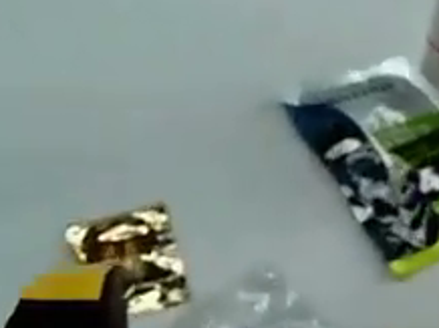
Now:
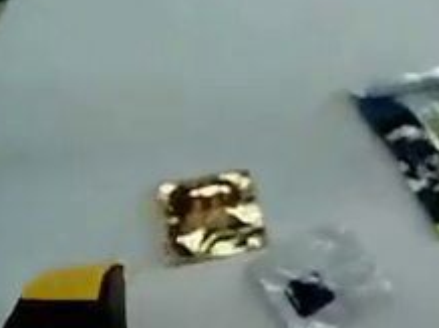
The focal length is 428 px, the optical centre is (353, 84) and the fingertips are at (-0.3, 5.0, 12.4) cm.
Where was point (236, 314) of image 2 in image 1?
out of view
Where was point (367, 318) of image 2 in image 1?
out of view
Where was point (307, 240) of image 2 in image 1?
[236, 291]
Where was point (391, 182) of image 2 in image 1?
[333, 209]
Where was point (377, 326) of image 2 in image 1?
out of view
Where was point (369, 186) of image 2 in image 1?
[307, 216]
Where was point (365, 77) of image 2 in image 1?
[300, 80]
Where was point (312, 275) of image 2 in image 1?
out of view
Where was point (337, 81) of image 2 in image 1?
[269, 88]
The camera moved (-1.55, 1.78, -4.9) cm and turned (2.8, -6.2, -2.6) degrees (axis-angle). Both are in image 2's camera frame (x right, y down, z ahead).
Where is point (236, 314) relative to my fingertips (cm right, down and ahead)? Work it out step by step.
Same point in image 1: out of view, so can't triangulate
Depth by eye ≈ 19.5 cm
Right of the camera ≈ -6.2 cm
Down from the camera ≈ 12.1 cm
Offset = (right, down, depth) − fingertips = (-6.2, 12.1, 19.5) − (-0.3, 5.0, 12.4) = (-5.9, 7.1, 7.1) cm
Is that point where the fingertips would close? no
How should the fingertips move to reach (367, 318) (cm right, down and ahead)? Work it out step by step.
Same point in image 1: out of view, so can't triangulate
Depth by eye ≈ 20.3 cm
Right of the camera ≈ 0.7 cm
Down from the camera ≈ 12.5 cm
Offset = (right, down, depth) − fingertips = (0.7, 12.5, 20.3) − (-0.3, 5.0, 12.4) = (1.0, 7.5, 7.9) cm
Is that point where the fingertips would close? no
